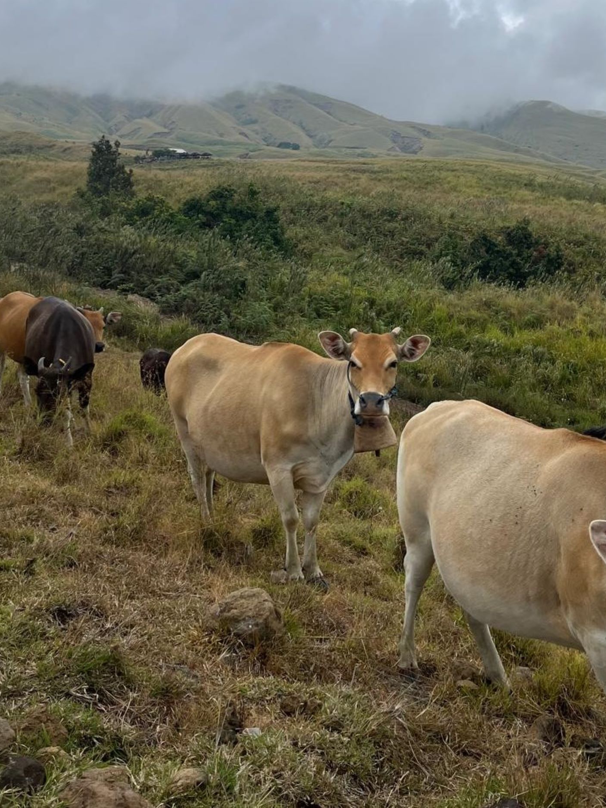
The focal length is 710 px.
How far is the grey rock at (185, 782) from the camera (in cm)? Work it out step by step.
Endpoints: (168, 787), (207, 775)
True size ≈ 17.7 cm
Size in pixels = √((207 - 168)² + (787 - 775)²) = 41 px
Depth = focal length · true size / size in pixels = 710 · 17.7 / 41 = 306.5 cm
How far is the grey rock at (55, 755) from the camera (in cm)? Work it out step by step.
Endpoints: (36, 756), (67, 752)
True size ≈ 13.3 cm
Size in pixels = √((67 - 36)² + (756 - 752)²) = 31 px
Depth = focal length · true size / size in pixels = 710 · 13.3 / 31 = 304.6 cm
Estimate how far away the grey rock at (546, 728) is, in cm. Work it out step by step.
Endpoints: (531, 730), (564, 730)
True size ≈ 20.2 cm
Size in pixels = 564 - 531 = 33 px
Depth = focal length · true size / size in pixels = 710 · 20.2 / 33 = 434.6 cm
